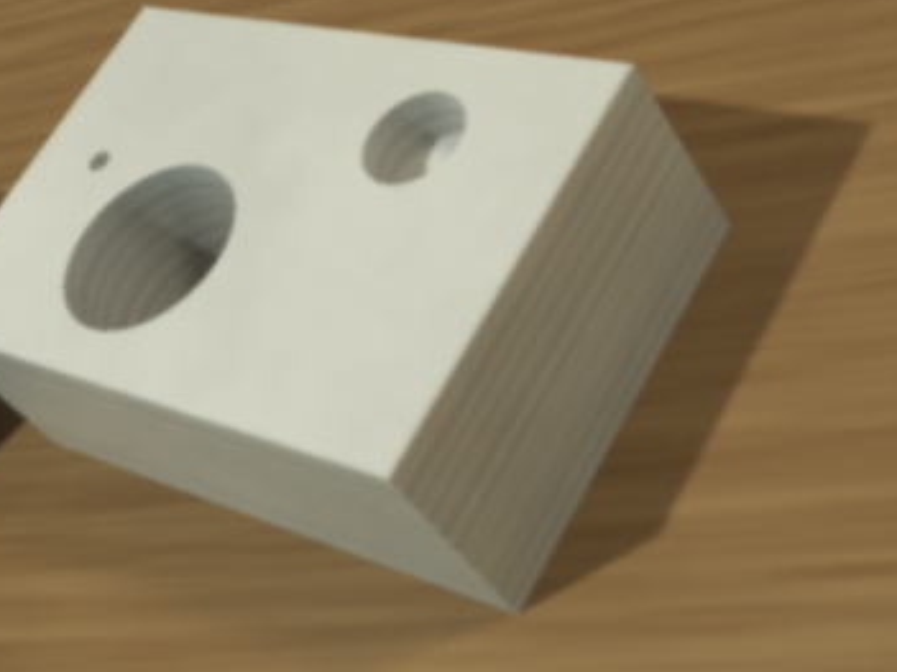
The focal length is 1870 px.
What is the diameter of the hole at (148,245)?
4cm
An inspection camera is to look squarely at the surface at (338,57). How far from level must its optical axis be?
90 degrees
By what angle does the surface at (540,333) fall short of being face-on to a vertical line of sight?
90 degrees
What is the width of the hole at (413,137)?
2cm
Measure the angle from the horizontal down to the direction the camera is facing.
44 degrees
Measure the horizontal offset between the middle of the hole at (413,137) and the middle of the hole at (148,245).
6cm
